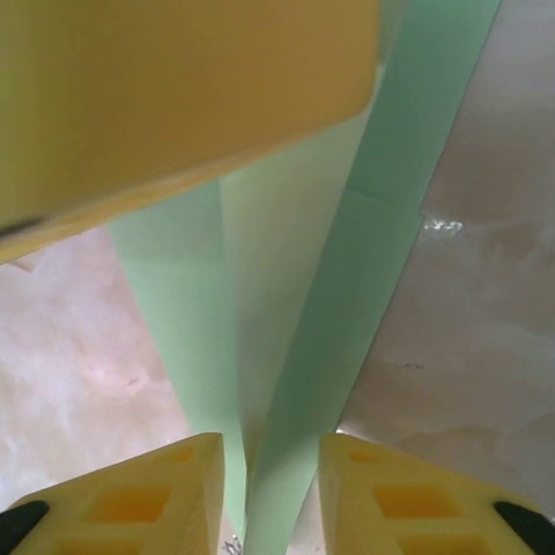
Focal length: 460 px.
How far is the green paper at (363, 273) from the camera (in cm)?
9.6
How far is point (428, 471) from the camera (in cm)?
7.2
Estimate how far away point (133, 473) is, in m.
0.072
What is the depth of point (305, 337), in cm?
10.3
